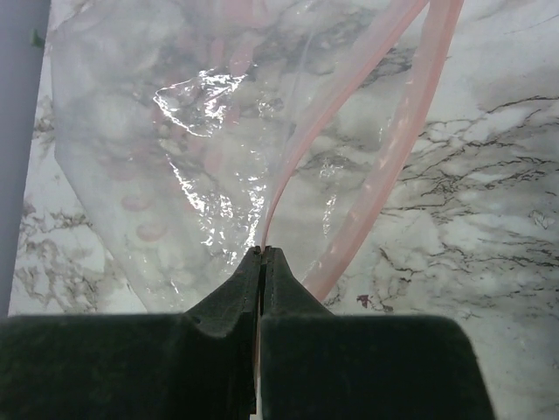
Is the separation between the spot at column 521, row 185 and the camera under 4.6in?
no
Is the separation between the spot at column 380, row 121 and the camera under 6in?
no
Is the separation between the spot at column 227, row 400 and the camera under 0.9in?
no
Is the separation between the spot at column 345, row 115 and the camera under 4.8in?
no
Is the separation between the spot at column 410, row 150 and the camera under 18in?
yes
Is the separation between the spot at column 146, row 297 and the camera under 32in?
yes
